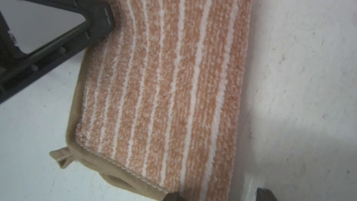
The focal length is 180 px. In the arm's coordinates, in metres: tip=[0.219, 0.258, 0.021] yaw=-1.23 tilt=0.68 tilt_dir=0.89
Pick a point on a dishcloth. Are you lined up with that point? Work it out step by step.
Dishcloth: at (164, 78)
Where the gripper would land if lowered vertically: (205, 196)
Error right in the picture ≈ -0.023 m
Error up in the picture ≈ 0.057 m
Picture right, in the arm's axes = (cos(yaw), sin(yaw)) = (cos(-1.23), sin(-1.23)) = (0.334, -0.942)
Picture up, in the arm's axes = (-sin(yaw), cos(yaw)) = (0.942, 0.334)
Move = error right · picture right + error up · picture up = -0.023 · (0.334, -0.942) + 0.057 · (0.942, 0.334) = (0.046, 0.041) m
Goal = tip + move = (0.219, 0.258) + (0.046, 0.041) = (0.265, 0.299) m
Length of the move = √(0.046² + 0.041²) = 0.062 m
Lined up (within 0.02 m)? 0.062 ≥ 0.02, so no
